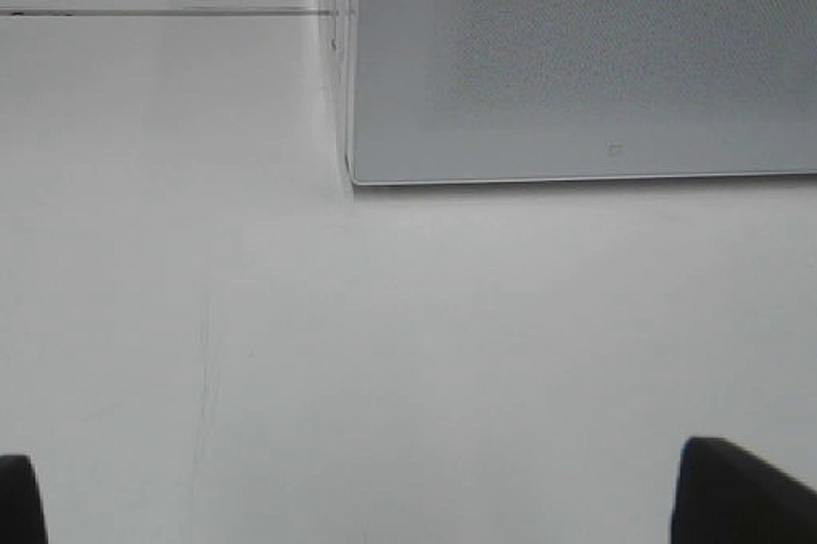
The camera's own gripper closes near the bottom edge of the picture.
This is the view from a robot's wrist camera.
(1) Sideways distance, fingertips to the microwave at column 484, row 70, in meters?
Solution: The TCP must translate sideways to align with the microwave at column 484, row 70, by 0.078 m to the right.
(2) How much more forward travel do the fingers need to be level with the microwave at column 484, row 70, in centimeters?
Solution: The forward offset of the microwave at column 484, row 70 from the gripper's fingertips along the tool axis is 41.3 cm.
